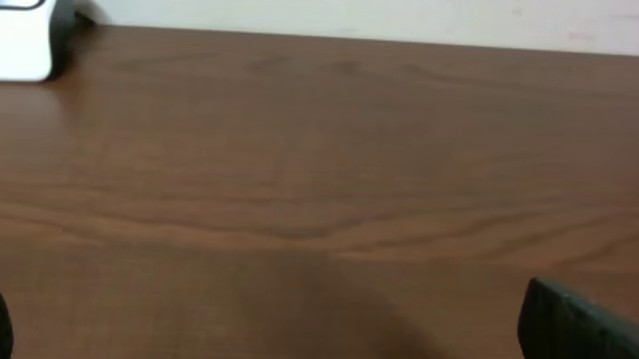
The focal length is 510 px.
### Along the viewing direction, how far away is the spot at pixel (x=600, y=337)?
Approximately 8.1 centimeters.

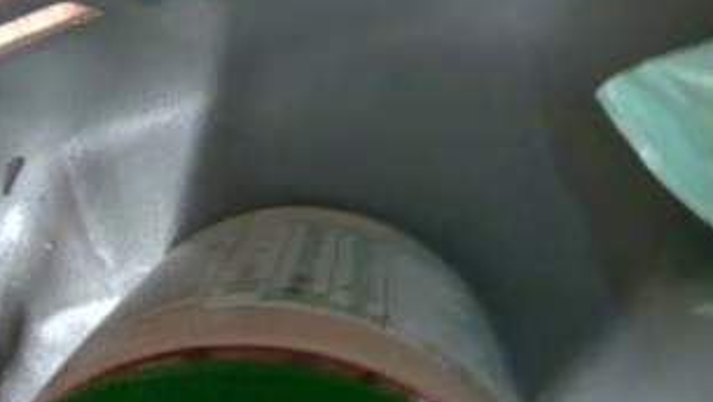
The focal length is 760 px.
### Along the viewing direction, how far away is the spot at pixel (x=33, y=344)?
Approximately 13.0 centimeters.

